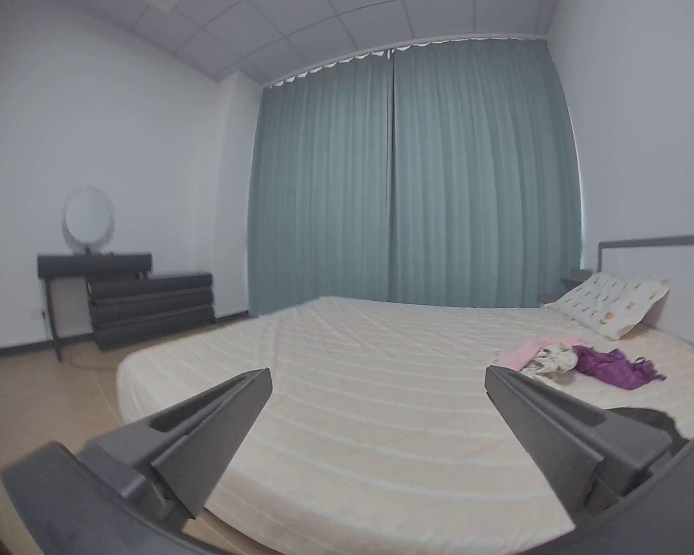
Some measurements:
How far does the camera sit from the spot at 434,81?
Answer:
160.8 cm
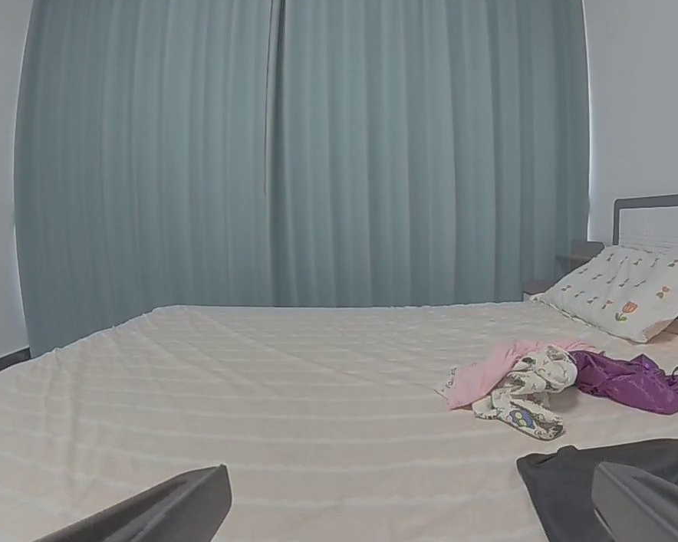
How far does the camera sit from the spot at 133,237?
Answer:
207.8 cm
